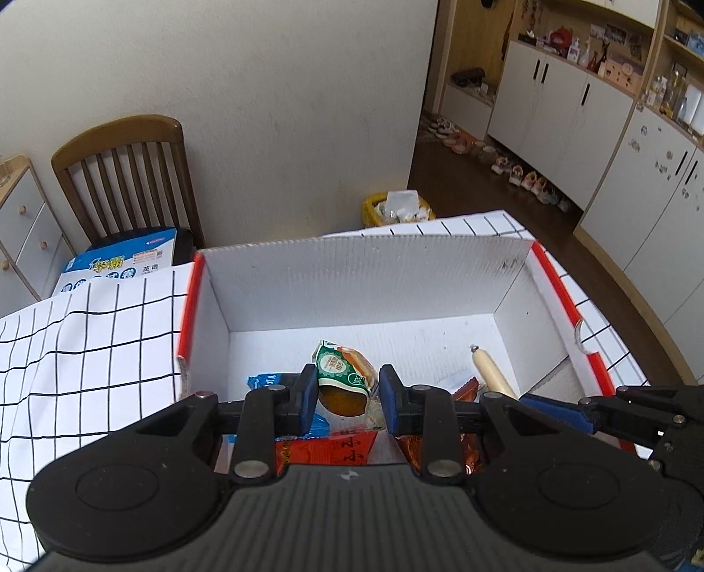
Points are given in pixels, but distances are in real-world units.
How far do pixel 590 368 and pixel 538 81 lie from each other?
6.981 feet

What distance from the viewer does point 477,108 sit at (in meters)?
2.072

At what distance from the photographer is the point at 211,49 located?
0.610 m

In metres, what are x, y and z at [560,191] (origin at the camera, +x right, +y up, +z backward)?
(1.404, 0.679, -1.764)

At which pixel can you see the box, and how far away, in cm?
(361, 269), 25.3 cm

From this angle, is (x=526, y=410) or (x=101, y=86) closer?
(x=526, y=410)

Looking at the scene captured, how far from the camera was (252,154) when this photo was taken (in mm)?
901

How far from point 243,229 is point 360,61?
67.6 centimetres

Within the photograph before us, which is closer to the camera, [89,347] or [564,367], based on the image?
[564,367]

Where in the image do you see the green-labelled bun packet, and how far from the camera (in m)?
(346,374), 0.141 m

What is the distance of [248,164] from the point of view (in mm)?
919

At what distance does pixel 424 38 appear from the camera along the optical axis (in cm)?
77.0

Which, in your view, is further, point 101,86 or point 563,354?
point 101,86

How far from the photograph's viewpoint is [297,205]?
43.74 inches

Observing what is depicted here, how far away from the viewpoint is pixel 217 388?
0.223 m

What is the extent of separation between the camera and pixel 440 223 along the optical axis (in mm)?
417

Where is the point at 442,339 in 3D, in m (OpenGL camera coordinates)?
(0.091, -0.043, -0.304)

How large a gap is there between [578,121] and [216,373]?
2071 millimetres
